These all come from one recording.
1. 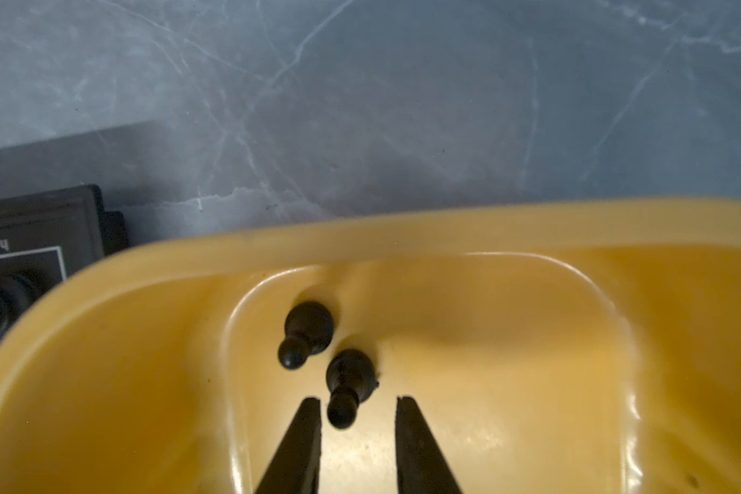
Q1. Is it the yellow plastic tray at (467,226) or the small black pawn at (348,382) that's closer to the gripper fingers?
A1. Between the yellow plastic tray at (467,226) and the small black pawn at (348,382), my fingertips are closest to the small black pawn.

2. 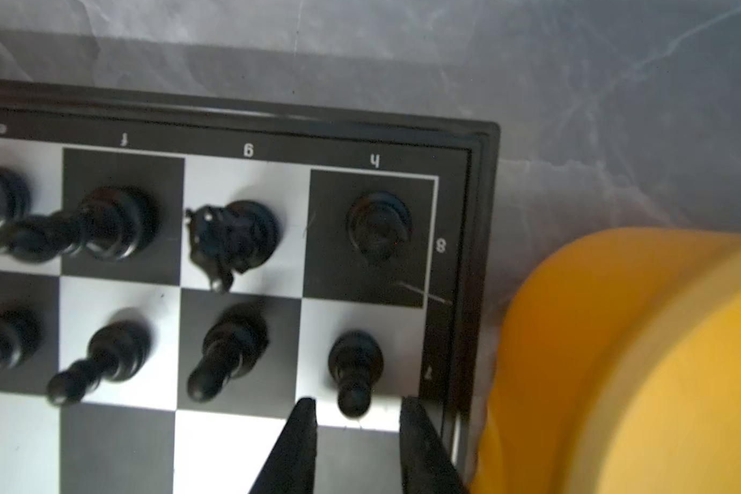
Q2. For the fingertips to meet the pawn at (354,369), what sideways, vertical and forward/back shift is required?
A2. Measured from the fingertips in the gripper frame, the pawn at (354,369) lies 0.1 cm to the right, 1.0 cm up and 0.5 cm forward.

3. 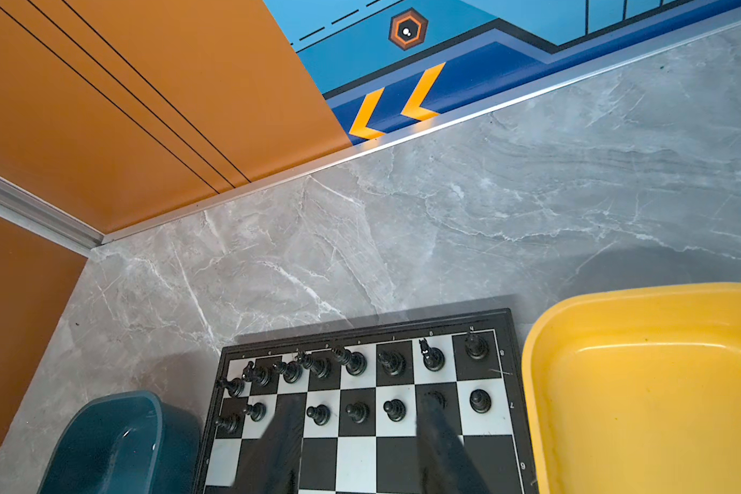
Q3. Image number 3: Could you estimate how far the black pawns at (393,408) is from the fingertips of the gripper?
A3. Distance from the fingertips to the black pawns at (393,408): 21.6 cm.

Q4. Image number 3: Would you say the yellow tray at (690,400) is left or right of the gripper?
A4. The lateral correction needed for the yellow tray at (690,400) is to the right.

